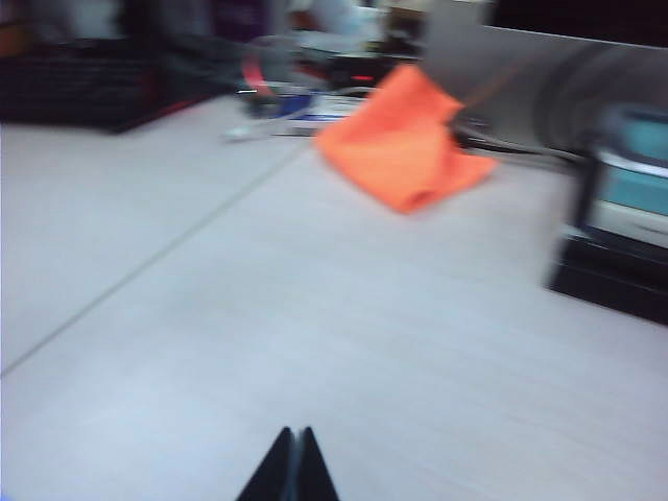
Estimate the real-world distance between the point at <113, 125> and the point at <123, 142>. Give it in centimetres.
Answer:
4.3 cm
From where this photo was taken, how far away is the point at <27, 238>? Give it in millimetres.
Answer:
445 mm
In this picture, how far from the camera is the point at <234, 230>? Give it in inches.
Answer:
18.3 in
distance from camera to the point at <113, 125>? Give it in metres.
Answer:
0.633 m
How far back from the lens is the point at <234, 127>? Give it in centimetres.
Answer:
66.0 cm
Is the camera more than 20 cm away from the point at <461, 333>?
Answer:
Yes
